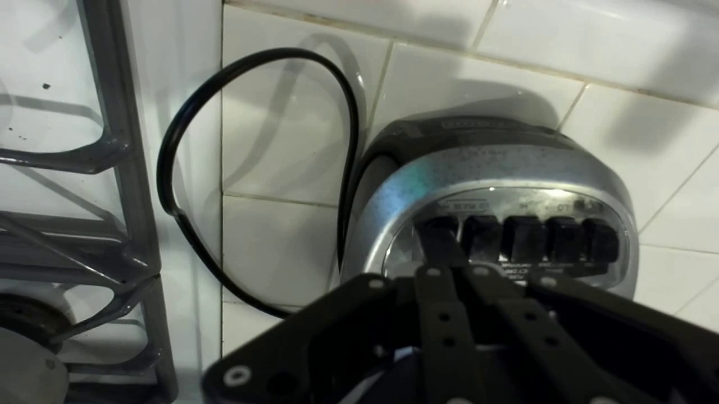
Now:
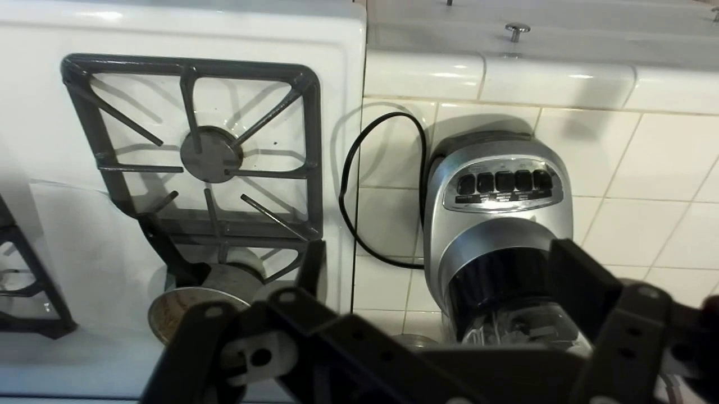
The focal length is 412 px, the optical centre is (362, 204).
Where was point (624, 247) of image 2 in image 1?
hidden
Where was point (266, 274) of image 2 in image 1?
[73, 314]
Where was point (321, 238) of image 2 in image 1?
[158, 272]
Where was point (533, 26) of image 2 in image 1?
out of view
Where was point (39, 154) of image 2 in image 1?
out of view
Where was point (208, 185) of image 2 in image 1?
out of view
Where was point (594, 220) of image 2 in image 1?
hidden
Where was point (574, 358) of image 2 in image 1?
on the gripper
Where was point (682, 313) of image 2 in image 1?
on the gripper
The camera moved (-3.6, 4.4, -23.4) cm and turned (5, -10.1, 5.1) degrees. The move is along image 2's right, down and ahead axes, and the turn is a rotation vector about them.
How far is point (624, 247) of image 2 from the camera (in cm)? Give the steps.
Match in image 1: hidden, so can't triangulate
Depth ≈ 55.3 cm
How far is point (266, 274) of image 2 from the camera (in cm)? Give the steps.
Match in image 1: (73, 314)
Lens distortion: small
Corrected for the turn = (73, 314) rotated by (-5, 10.1, -5.1) degrees = (175, 361)
Shift in x = 175 - 266 = -91 px
Pixels from centre = 175 - 362 = -187 px
Depth = (focal length × move right - pixels from centre × move ahead) / shift = (412 × (-3.6) - (-187) × (-23.4)) / (-91) = (-1483.2 - 4375.8) / (-91) = -5859 / (-91) = 64.4 cm
